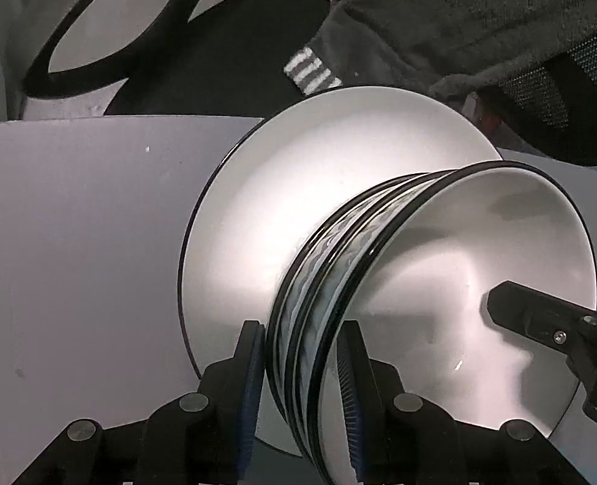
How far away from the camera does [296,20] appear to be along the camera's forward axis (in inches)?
15.72

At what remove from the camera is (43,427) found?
160 millimetres

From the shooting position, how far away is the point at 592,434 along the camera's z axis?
0.28m

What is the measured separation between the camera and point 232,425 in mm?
74

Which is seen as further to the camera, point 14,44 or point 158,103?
point 158,103

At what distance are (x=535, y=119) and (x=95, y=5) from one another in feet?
3.28

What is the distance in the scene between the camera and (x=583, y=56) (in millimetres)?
279

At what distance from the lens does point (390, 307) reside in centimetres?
14.1

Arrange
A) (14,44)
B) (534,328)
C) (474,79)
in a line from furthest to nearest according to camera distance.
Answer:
(474,79), (14,44), (534,328)

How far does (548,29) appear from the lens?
26.5 cm

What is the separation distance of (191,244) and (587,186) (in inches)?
12.70

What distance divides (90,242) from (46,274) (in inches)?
1.20

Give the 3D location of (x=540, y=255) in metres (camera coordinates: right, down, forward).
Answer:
(0.088, 0.005, 0.117)

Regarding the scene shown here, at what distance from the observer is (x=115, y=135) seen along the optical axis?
169 mm

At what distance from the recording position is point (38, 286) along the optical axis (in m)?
0.16

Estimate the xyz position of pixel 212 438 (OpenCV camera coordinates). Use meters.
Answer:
(-0.018, 0.042, 0.071)

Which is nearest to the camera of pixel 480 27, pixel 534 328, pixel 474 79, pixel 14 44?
pixel 534 328

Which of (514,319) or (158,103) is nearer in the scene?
(514,319)

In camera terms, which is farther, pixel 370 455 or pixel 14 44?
pixel 14 44

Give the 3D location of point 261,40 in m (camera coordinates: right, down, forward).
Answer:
(-0.044, -0.233, 0.390)

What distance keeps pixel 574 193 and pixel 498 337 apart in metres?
0.21

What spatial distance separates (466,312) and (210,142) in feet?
0.47

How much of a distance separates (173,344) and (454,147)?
17.0cm
